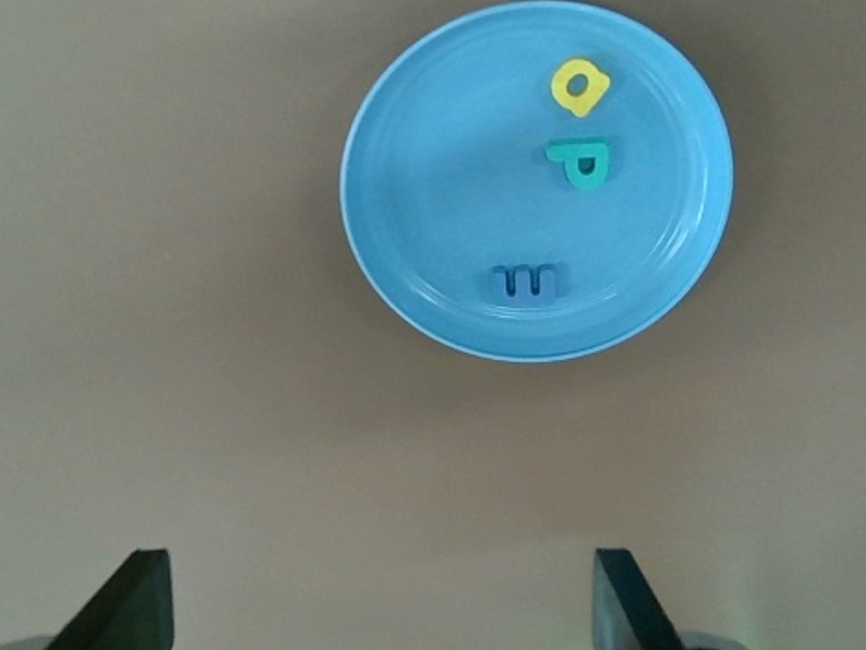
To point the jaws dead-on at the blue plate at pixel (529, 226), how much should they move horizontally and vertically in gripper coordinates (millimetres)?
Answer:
Right by 64 millimetres, up by 79 millimetres
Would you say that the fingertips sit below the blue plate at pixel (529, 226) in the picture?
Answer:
Yes
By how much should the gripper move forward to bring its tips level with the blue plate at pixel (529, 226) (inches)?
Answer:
About 9.3 inches
